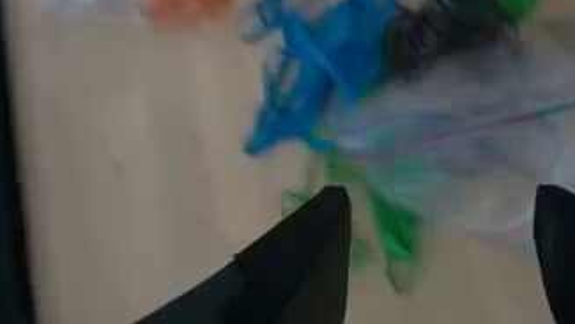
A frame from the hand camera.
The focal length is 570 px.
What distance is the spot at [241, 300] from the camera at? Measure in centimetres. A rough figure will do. That's 7 cm.
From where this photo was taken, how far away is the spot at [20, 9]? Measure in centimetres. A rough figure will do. The spot at [20, 9] sits about 52 cm away.
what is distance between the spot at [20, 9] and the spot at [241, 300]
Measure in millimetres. 520 mm or so.
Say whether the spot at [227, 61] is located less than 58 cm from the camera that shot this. yep
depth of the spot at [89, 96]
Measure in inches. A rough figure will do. That's 19 in.
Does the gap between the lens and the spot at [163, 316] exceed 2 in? yep
